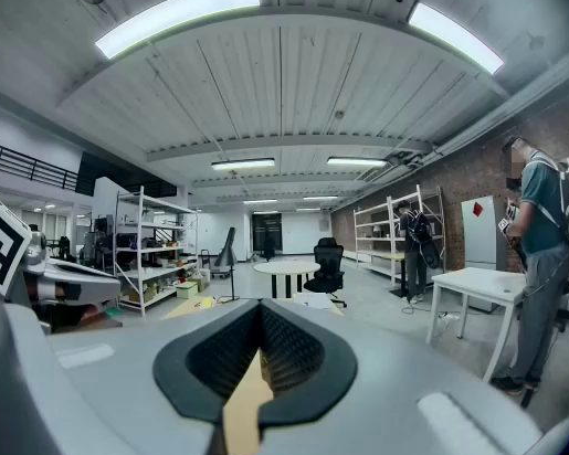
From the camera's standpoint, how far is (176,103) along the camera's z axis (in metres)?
1.476

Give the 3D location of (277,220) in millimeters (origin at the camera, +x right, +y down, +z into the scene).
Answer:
(-217, -241, 5593)

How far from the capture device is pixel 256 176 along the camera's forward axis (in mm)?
4210

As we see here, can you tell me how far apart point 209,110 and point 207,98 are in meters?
0.224

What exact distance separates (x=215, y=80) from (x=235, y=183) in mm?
2977

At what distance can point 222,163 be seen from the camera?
2.590 meters

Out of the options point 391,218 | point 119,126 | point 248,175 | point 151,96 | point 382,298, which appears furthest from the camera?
point 248,175

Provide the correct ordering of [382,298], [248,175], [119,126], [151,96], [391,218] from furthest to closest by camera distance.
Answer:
[248,175], [391,218], [382,298], [119,126], [151,96]

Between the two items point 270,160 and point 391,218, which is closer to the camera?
point 270,160

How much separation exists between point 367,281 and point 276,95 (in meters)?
3.987

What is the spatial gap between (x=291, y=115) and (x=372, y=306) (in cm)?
308.9

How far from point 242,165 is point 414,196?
321.0 cm

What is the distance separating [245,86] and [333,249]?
2501 mm

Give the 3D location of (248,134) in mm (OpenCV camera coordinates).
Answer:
(-553, -1499, 2394)

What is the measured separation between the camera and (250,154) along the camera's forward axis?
3021mm

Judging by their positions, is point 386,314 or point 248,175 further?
point 248,175

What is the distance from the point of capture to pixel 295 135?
2505 mm

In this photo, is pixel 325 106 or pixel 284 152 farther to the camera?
pixel 284 152

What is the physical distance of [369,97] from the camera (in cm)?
167.9

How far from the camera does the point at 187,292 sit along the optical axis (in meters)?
2.647

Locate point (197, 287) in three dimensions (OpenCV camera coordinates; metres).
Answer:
(-1.746, 1.256, 3.011)

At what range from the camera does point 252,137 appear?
2.491 meters

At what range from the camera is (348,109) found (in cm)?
193.8
